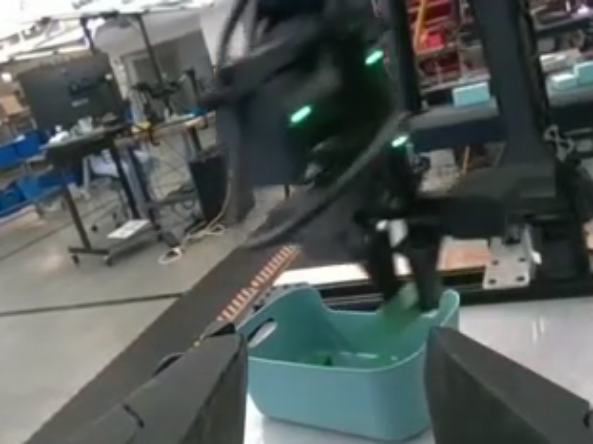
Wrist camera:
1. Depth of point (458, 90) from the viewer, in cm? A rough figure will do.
Close to 116 cm.
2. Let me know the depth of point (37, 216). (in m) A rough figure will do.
Its depth is about 6.55 m.
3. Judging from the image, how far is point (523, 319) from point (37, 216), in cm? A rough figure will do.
Approximately 664 cm.
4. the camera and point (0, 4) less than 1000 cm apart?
Yep.
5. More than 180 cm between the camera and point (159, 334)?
Yep.
